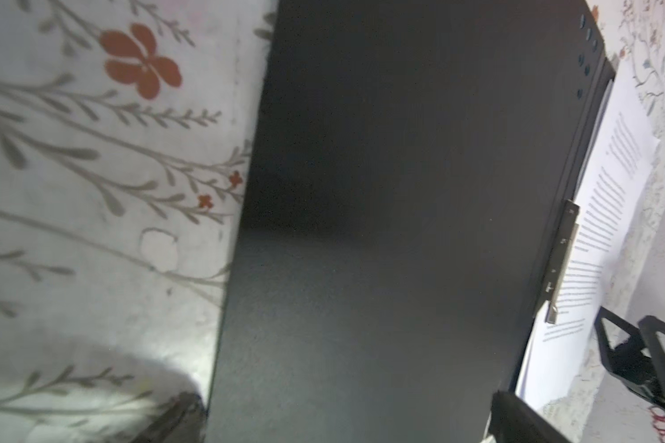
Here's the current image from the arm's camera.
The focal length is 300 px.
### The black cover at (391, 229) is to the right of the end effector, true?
yes

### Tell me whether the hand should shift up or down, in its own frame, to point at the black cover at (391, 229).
up

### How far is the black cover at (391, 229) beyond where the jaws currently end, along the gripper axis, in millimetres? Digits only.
52

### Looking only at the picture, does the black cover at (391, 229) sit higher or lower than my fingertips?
higher

